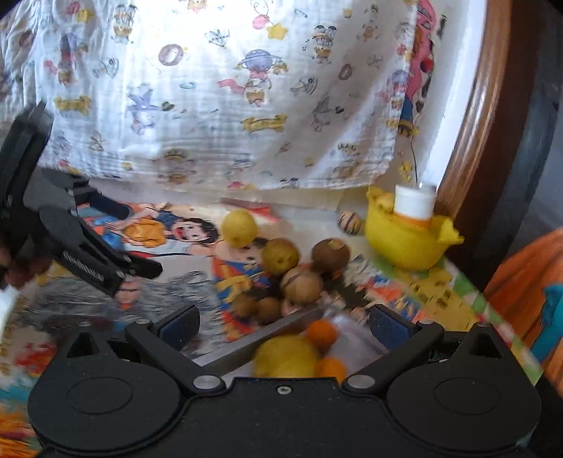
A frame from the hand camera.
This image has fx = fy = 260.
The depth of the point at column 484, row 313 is 0.393 m.
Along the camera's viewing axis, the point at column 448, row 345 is 0.070 m out.
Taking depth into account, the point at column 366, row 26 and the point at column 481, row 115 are 0.315 m apart.
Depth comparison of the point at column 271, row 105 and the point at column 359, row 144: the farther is the point at column 359, row 144.
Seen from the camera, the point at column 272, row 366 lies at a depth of 0.190 m.
